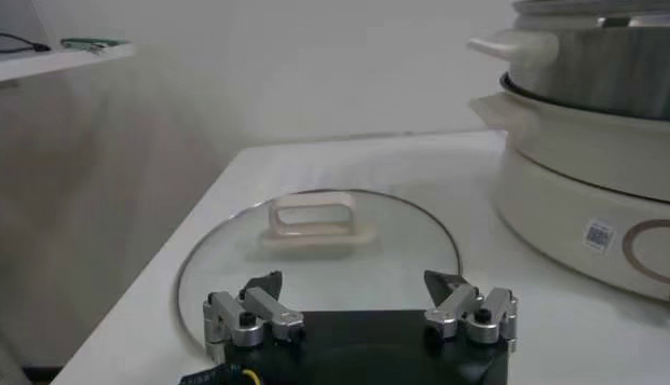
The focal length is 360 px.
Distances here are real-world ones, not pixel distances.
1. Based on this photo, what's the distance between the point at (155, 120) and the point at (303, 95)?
0.295 m.
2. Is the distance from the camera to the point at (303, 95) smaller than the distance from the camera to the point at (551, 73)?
No.
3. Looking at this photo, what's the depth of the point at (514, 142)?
0.340 m.
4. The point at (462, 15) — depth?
0.586 m.
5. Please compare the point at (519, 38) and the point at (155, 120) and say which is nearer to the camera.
The point at (519, 38).
